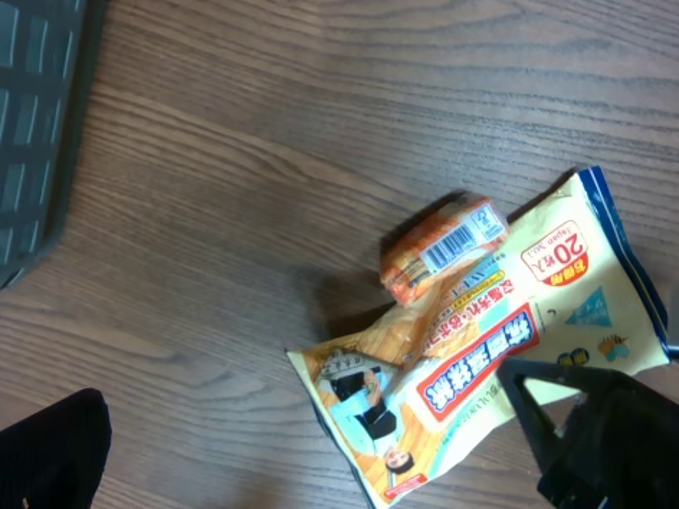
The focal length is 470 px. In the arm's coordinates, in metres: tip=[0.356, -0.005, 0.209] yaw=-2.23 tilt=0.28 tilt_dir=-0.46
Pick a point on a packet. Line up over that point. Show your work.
Packet: at (550, 299)
Going straight down, the gripper lands at: (363, 244)
Offset right in the picture ≈ 0.113 m
Offset up in the picture ≈ -0.026 m
Picture right, in the arm's axes = (cos(yaw), sin(yaw)) = (cos(-2.23), sin(-2.23)) = (-0.612, -0.790)
Picture up, in the arm's axes = (-sin(yaw), cos(yaw)) = (0.790, -0.612)
Move = offset right · picture right + offset up · picture up = 0.113 · (-0.612, -0.790) + (-0.026) · (0.790, -0.612) = (-0.090, -0.073) m
Goal = tip + move = (0.356, -0.005) + (-0.090, -0.073) = (0.266, -0.078) m
Distance to move = √((-0.090)² + (-0.073)²) = 0.116 m
Already lined up (within 0.02 m)? 0.116 ≥ 0.02, so no
